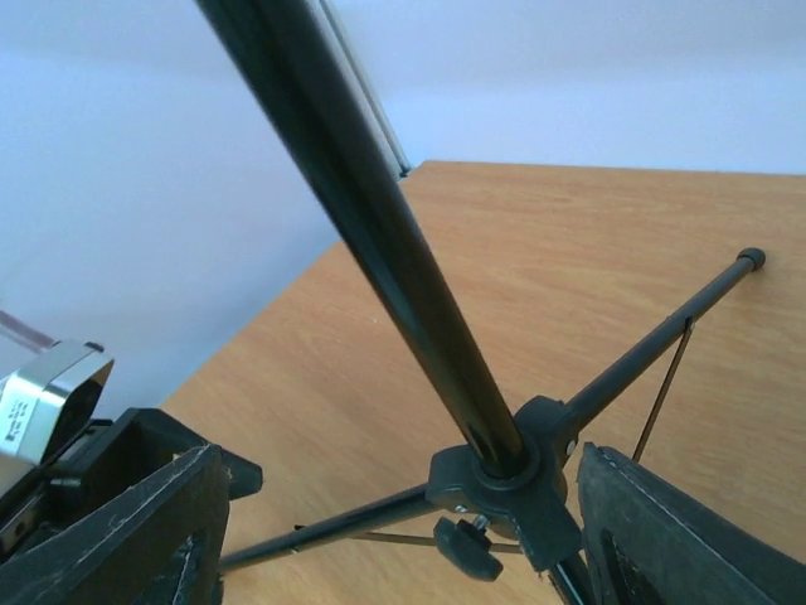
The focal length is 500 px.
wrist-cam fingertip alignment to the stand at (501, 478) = 3.7 cm right / 6.7 cm down
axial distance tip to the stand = 6.5 cm
